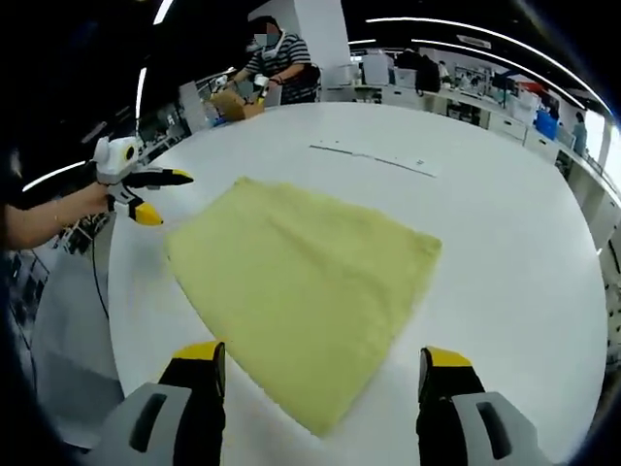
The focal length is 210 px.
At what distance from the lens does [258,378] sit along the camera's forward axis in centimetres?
13.9

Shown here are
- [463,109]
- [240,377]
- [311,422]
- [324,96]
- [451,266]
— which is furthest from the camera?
[463,109]

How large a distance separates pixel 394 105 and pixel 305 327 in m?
2.366

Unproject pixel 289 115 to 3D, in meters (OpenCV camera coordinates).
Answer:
(-0.132, -0.613, 0.777)

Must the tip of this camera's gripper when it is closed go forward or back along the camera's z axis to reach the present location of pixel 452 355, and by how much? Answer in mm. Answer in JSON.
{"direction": "back", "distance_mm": 50}

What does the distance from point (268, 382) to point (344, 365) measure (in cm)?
6.2

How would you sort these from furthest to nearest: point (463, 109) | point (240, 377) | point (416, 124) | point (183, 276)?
point (463, 109) > point (416, 124) > point (183, 276) > point (240, 377)

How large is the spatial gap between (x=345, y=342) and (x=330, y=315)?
0.027m

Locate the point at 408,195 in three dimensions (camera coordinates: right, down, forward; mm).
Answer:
(128, -79, 269)

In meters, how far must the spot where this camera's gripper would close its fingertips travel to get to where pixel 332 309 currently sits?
0.039

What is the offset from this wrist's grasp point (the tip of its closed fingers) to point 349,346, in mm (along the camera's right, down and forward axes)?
(12, 18, 17)

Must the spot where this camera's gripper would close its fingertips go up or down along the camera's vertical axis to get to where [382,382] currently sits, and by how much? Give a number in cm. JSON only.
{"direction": "down", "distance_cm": 4.1}

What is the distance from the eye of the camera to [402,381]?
4.73 inches

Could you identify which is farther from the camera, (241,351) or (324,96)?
(324,96)

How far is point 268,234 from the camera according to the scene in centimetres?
23.7

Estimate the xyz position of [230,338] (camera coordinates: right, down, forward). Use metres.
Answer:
(-0.082, 0.081, 0.165)

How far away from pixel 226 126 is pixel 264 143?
69.7 centimetres

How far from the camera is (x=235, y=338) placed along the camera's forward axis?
0.165 metres

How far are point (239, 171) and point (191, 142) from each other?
36.89 inches

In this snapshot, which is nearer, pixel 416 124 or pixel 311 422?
pixel 311 422

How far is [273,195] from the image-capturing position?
0.994ft

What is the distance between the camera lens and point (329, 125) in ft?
1.798

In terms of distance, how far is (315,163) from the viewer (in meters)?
0.374

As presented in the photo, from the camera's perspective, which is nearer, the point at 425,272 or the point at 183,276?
the point at 425,272

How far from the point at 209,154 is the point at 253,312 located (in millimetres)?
665

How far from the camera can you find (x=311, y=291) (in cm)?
18.1

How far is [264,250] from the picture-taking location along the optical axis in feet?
0.731
